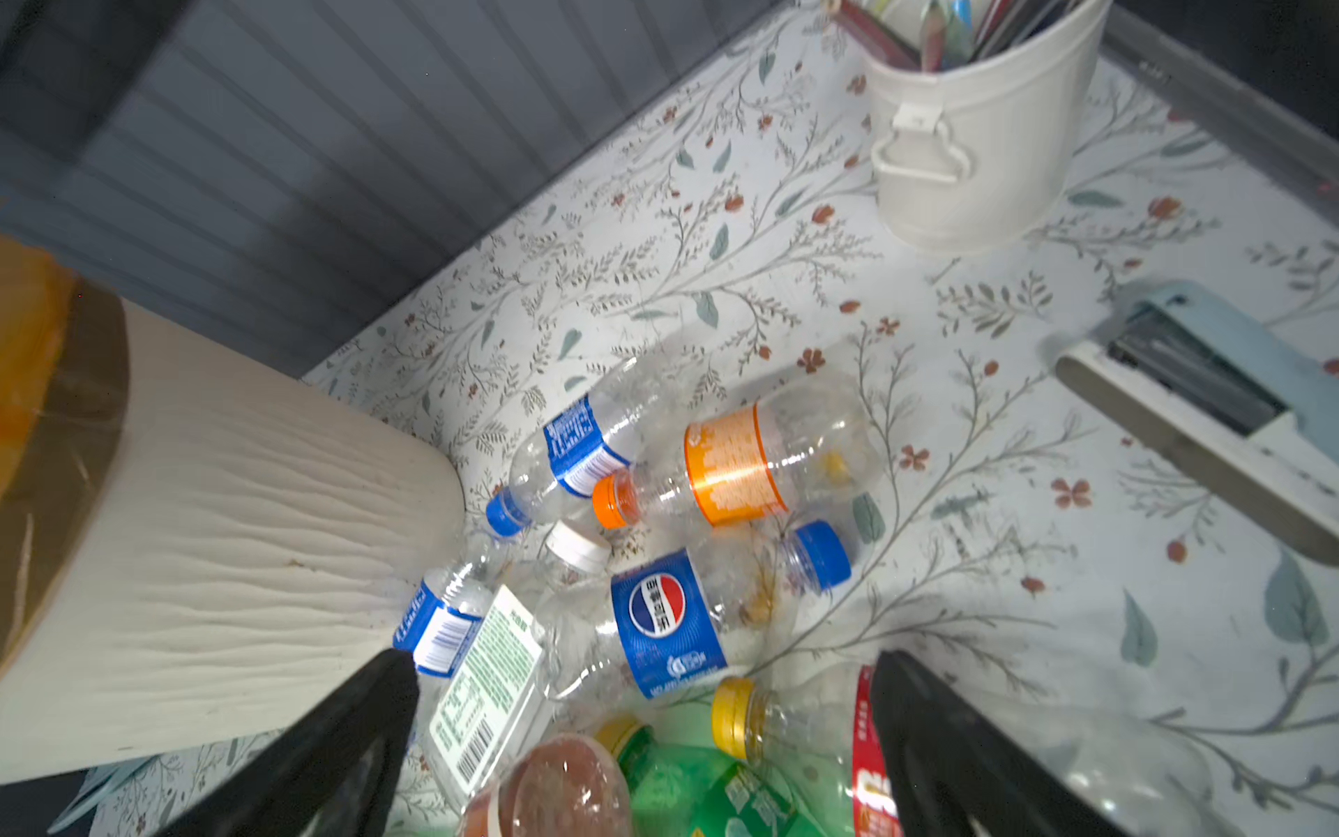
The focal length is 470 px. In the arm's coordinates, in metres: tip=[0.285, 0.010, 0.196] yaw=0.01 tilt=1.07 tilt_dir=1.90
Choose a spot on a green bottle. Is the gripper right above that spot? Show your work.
Green bottle: at (699, 794)
Spot straight below the gripper: (821, 683)
Offset right in the picture ≈ -0.049 m
Offset up in the picture ≈ -0.040 m
Picture right, in the arm's axes = (cos(yaw), sin(yaw)) = (cos(0.01), sin(0.01)) = (1.000, 0.010)
Picture up, in the arm's axes = (-sin(yaw), cos(yaw)) = (-0.010, 1.000)
Move = offset right · picture right + offset up · picture up = -0.049 · (1.000, 0.010) + (-0.040) · (-0.010, 1.000) = (-0.049, -0.040) m
Goal = tip + move = (0.285, 0.010) + (-0.049, -0.040) = (0.236, -0.030) m
Length of the move = √((-0.049)² + (-0.040)²) = 0.063 m
Lined up (within 0.02 m)? 0.063 ≥ 0.02, so no
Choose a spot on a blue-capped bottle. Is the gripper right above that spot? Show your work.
Blue-capped bottle: at (681, 620)
Spot straight below the gripper: (821, 683)
Offset right in the picture ≈ -0.045 m
Offset up in the picture ≈ 0.023 m
Picture right, in the arm's axes = (cos(yaw), sin(yaw)) = (cos(0.01), sin(0.01)) = (1.000, 0.010)
Picture up, in the arm's axes = (-sin(yaw), cos(yaw)) = (-0.010, 1.000)
Move = offset right · picture right + offset up · picture up = -0.045 · (1.000, 0.010) + 0.023 · (-0.010, 1.000) = (-0.045, 0.023) m
Goal = tip + move = (0.285, 0.010) + (-0.045, 0.023) = (0.240, 0.033) m
Length of the move = √((-0.045)² + 0.023²) = 0.051 m
Lined up (within 0.02 m)? 0.051 ≥ 0.02, so no
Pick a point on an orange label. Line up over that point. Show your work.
Orange label: at (732, 480)
Spot straight below the gripper: (821, 683)
Offset right in the picture ≈ -0.015 m
Offset up in the picture ≈ 0.082 m
Picture right, in the arm's axes = (cos(yaw), sin(yaw)) = (cos(0.01), sin(0.01)) = (1.000, 0.010)
Picture up, in the arm's axes = (-sin(yaw), cos(yaw)) = (-0.010, 1.000)
Move = offset right · picture right + offset up · picture up = -0.015 · (1.000, 0.010) + 0.082 · (-0.010, 1.000) = (-0.016, 0.082) m
Goal = tip + move = (0.285, 0.010) + (-0.016, 0.082) = (0.269, 0.092) m
Length of the move = √((-0.016)² + 0.082²) = 0.084 m
Already lined up (within 0.02 m)? 0.084 ≥ 0.02, so no
